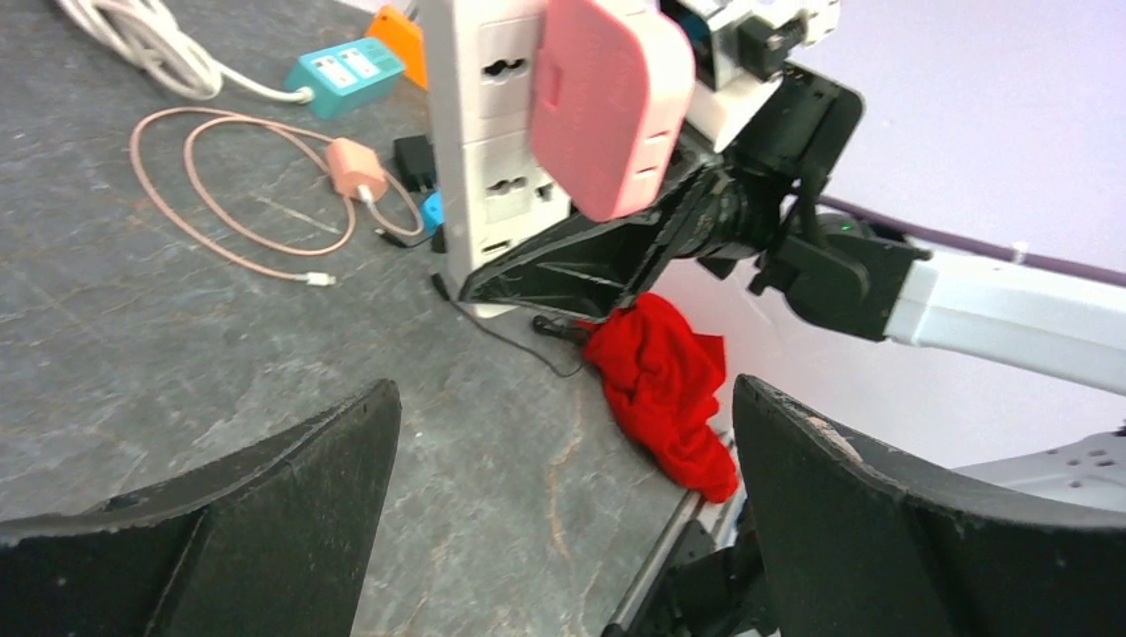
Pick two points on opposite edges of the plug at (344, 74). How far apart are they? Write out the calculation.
Real size ≈ 6.0 cm
Opposite edges: (333, 47), (357, 106)
Size in pixels = √((357 − 333)² + (106 − 47)²) = 64 px
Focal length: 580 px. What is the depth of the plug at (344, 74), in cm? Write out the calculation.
Distance = focal length × real size ÷ size in pixels = 580 × 6.0 ÷ 64 = 54.4 cm
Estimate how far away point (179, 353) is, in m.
0.32
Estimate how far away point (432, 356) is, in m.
0.46
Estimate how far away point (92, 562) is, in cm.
5.3
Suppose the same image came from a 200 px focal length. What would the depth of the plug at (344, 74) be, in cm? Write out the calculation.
Distance = focal length × real size ÷ size in pixels = 200 × 6.0 ÷ 64 = 18.8 cm
